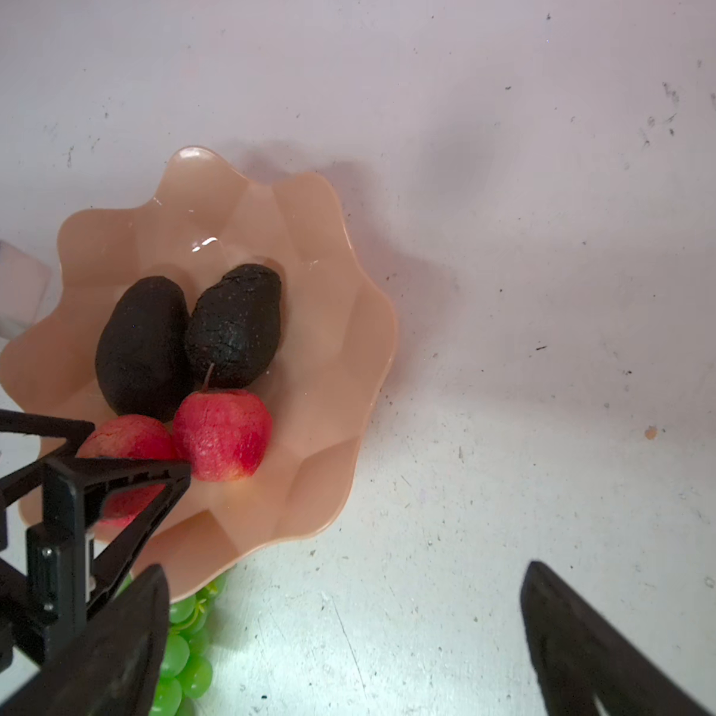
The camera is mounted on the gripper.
If this photo were placed immediately to the right of another photo, would the red apple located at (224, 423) be closer to the join than to this photo's outer edge?
A: no
B: yes
B
If I flick the avocado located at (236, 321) sideways toward whichever left-or-right border of the image is farthest, does it go right or left?
A: left
B: right
B
Would the glossy fruit bowl located at (216, 222) be on the right or left hand side of a person looking over the camera's shoulder?
A: right
B: left
B
Which vertical line of a 3x3 composition grid lies closer to the glossy fruit bowl located at (216, 222): right or left?
A: left
B: right
A
